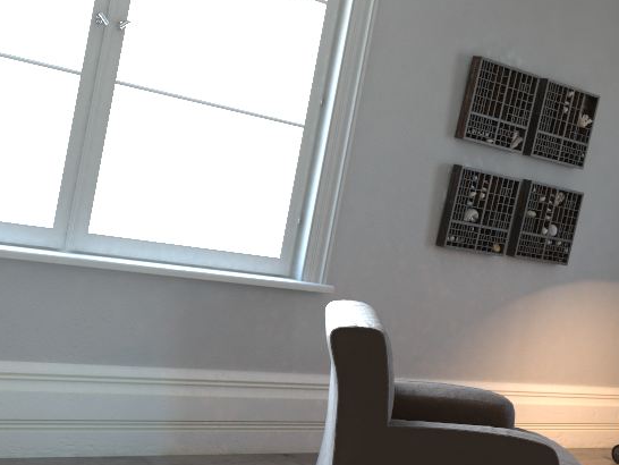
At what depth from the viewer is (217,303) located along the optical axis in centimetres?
426

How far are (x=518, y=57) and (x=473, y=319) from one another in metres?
1.38

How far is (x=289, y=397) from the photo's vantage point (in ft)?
15.0

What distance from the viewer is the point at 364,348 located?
3178 mm

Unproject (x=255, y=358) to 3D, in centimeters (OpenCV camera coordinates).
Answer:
(-24, 55, 444)

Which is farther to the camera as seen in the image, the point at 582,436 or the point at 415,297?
the point at 582,436

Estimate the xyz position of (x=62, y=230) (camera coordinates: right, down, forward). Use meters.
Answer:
(-0.94, -0.01, 3.78)

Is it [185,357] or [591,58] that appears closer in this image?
[185,357]

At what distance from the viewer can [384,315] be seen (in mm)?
4920

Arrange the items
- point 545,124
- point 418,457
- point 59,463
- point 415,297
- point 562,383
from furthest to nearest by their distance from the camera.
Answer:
point 562,383, point 545,124, point 415,297, point 59,463, point 418,457

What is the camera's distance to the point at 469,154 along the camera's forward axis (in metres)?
5.14

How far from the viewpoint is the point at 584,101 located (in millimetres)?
5633

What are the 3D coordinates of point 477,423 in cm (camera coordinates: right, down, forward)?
(62, 70, 381)

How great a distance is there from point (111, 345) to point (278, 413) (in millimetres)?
923

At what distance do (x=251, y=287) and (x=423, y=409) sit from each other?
965 mm

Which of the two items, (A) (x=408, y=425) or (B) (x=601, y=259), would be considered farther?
(B) (x=601, y=259)

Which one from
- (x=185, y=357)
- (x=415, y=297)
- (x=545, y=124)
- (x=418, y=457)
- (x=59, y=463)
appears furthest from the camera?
(x=545, y=124)

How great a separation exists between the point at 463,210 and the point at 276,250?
101 cm

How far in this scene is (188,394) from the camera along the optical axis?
4198 mm

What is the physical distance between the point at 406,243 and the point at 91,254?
5.52 ft

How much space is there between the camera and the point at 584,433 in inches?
239

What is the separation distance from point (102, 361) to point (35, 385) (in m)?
0.30

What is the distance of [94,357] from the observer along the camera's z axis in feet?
12.8
